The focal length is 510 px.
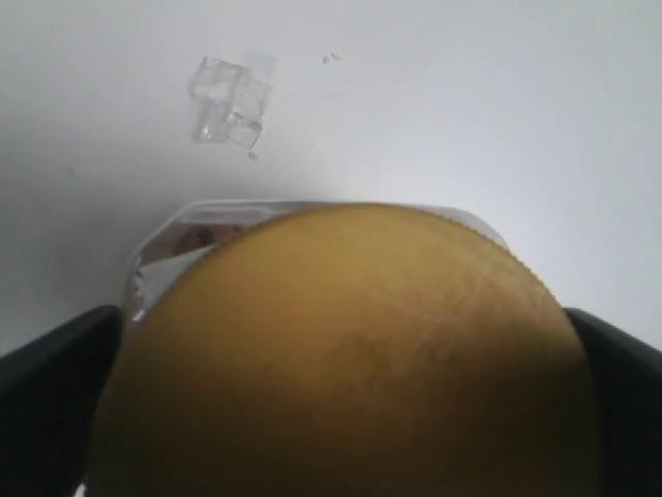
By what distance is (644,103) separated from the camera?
288 millimetres

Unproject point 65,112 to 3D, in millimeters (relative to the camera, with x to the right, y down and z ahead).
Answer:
(-117, -51, 228)

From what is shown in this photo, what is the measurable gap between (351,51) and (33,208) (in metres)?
0.16

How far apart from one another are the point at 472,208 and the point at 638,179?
0.332 feet

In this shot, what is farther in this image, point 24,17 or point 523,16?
point 523,16

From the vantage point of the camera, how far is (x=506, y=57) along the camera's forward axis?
0.27 meters

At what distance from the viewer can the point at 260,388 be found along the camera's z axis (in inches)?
2.95

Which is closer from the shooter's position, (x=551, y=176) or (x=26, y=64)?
(x=26, y=64)

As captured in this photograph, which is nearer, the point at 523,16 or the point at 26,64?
the point at 26,64

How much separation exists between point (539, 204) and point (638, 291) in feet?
0.25

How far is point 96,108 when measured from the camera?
0.757 ft

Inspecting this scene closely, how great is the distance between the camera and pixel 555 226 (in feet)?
0.91

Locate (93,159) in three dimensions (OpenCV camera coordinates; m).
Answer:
(-0.106, -0.030, 0.231)

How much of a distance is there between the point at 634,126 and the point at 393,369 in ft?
0.90

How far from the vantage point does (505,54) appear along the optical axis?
0.27m

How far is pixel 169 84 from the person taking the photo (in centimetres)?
23.7

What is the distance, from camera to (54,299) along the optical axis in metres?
0.23

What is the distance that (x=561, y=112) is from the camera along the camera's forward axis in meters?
0.28

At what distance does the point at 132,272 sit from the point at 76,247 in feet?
0.09

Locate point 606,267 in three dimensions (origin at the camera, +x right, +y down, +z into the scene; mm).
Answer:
(152, 22, 283)

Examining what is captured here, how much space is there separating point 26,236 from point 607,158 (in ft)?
0.97
